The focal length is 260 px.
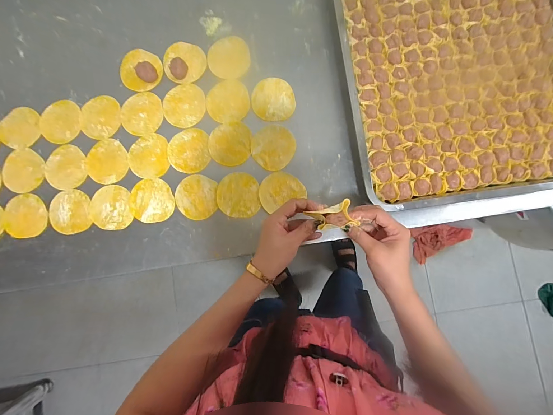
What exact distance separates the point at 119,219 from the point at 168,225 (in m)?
0.092

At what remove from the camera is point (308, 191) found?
0.480 metres

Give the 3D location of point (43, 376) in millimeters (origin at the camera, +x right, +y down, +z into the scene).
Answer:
(-1066, 777, 1208)

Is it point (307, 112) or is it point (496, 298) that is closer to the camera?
point (307, 112)

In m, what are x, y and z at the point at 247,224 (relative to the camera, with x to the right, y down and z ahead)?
(-0.053, 0.030, 0.477)

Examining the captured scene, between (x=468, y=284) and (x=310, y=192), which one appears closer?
(x=310, y=192)

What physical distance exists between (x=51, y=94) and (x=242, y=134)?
385mm

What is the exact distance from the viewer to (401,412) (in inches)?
7.71

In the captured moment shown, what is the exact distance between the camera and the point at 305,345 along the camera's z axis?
0.345 m

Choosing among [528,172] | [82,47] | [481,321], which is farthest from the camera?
[481,321]

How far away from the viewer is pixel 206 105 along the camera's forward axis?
498 millimetres

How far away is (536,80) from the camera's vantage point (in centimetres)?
45.0

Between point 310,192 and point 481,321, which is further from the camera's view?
point 481,321

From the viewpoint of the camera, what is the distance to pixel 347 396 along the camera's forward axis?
0.711 feet

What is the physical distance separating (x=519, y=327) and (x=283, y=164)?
1428 mm

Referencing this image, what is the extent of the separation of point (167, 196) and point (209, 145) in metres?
0.123

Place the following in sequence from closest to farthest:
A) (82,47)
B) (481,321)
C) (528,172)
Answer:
(528,172) < (82,47) < (481,321)

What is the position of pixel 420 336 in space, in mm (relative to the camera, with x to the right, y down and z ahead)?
(175, 156, 319)

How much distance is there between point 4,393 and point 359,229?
1.774 metres

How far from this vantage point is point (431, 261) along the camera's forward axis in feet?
3.966

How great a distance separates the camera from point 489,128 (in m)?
0.448

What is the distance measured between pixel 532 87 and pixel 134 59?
71.8cm

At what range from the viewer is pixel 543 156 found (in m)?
0.438
